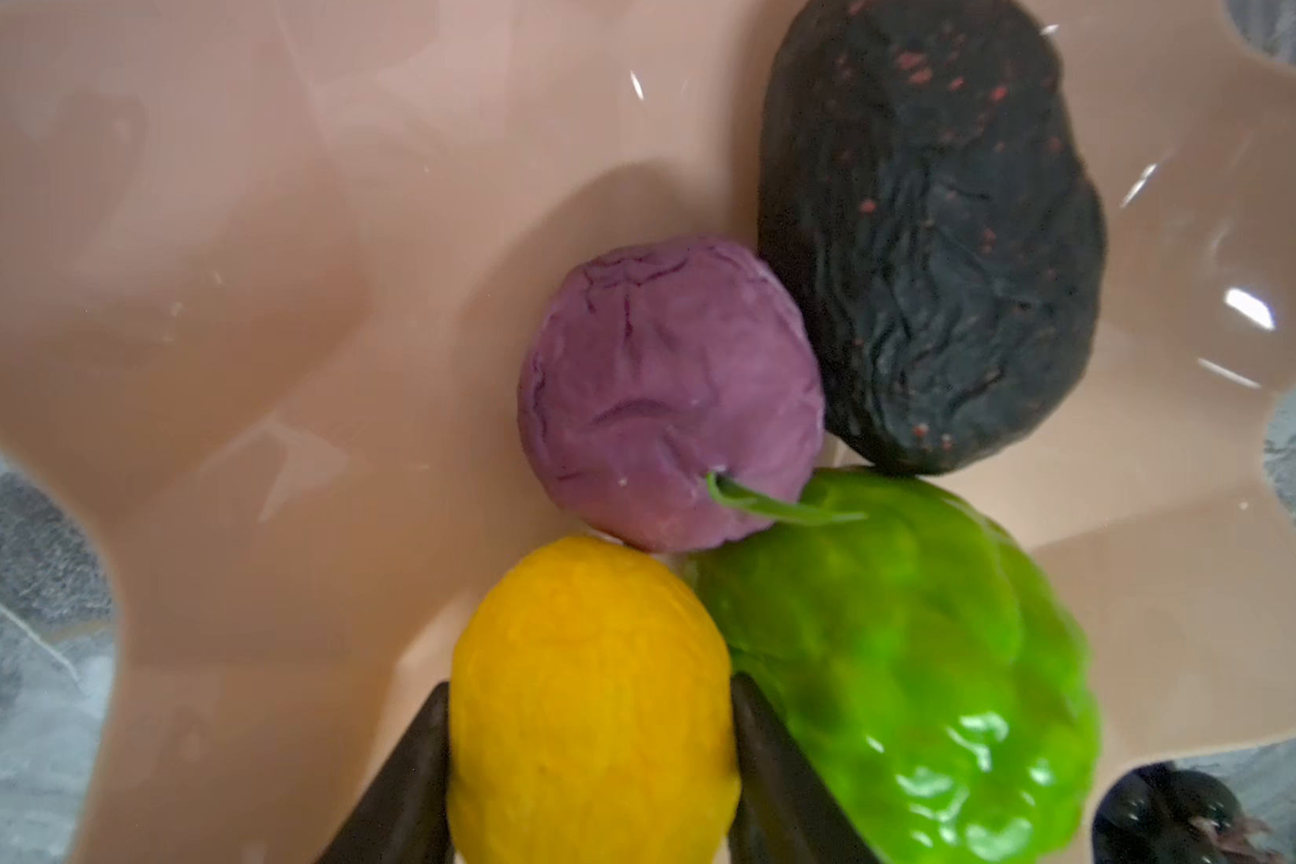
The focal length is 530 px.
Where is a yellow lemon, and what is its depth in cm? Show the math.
Pixel: (590, 704)
Edges: (450, 699), (729, 699)
Span in the image = 729 - 450 = 279 px
Actual span: about 4.3 cm
Distance = focal length * actual span / span in the image = 530 * 4.3 / 279 = 8.2 cm
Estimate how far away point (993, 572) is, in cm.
9.0
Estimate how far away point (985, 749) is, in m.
0.081
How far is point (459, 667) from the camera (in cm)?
8.5
